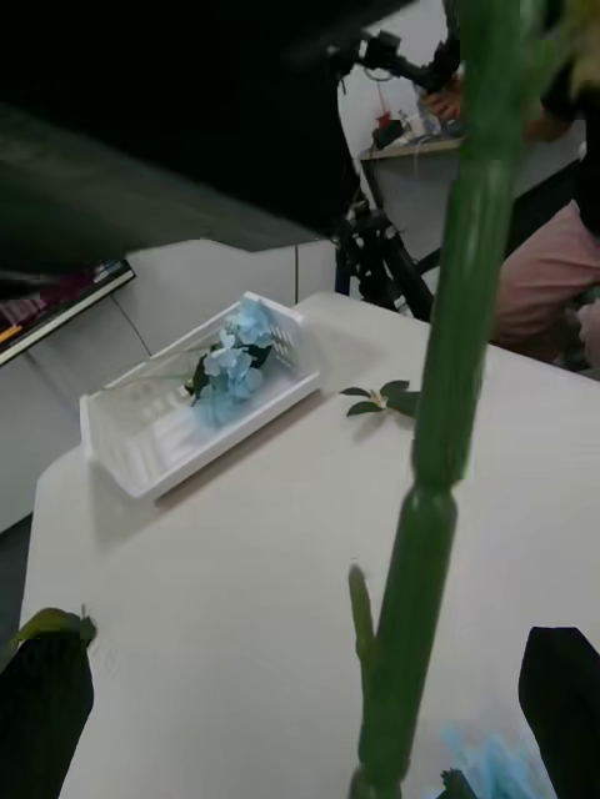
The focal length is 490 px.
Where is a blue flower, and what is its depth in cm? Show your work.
Location: (250, 322)
Edges: (236, 313), (271, 337)
Span in pixels = √((271 − 236)² + (337 − 313)²) = 42 px
Physical span ≈ 7.0 cm
Distance = focal length × physical span ÷ span in pixels = 490 × 7.0 ÷ 42 = 81.7 cm
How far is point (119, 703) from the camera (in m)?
0.475
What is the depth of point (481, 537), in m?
0.447
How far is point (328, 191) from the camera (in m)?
0.098
